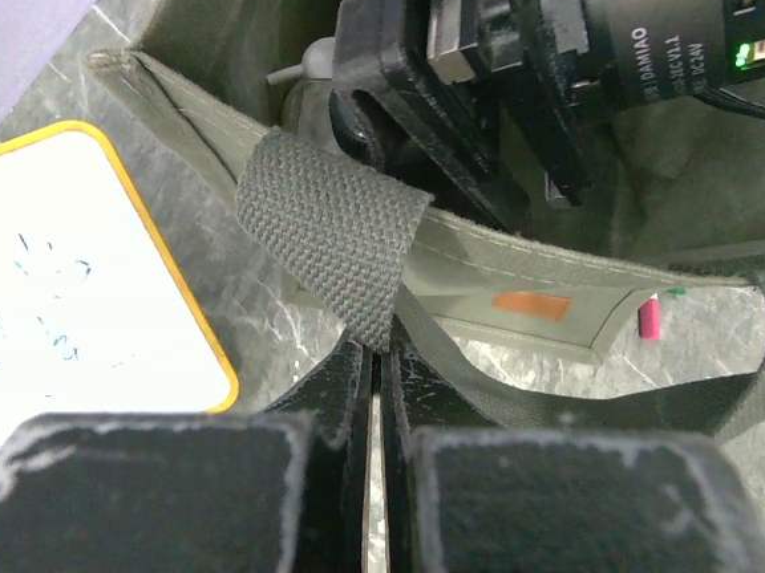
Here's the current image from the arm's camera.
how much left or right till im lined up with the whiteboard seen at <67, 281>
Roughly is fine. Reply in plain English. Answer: The left/right gap between the gripper fingers and the whiteboard seen at <67, 281> measures 20 cm to the left.
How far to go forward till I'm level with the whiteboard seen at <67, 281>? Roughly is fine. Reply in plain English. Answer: The approach-axis offset between the TCP and the whiteboard seen at <67, 281> is 11 cm.
